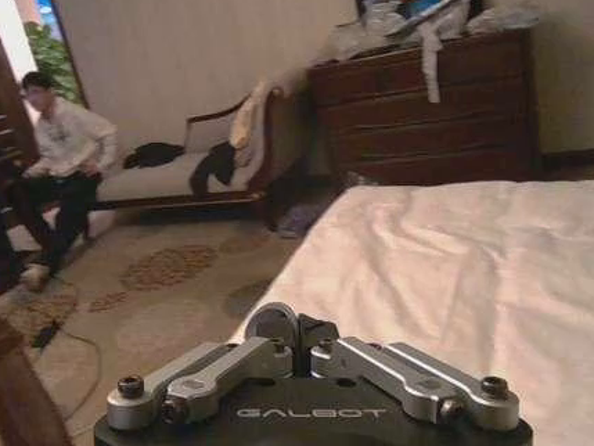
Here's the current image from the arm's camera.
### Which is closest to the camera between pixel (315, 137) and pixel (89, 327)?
Pixel (89, 327)

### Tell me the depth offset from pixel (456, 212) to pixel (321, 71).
~1.63 m

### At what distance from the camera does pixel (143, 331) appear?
~2.45 m

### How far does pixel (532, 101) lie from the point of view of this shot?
~2.75 m

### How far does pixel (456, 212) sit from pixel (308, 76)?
~1.91 m

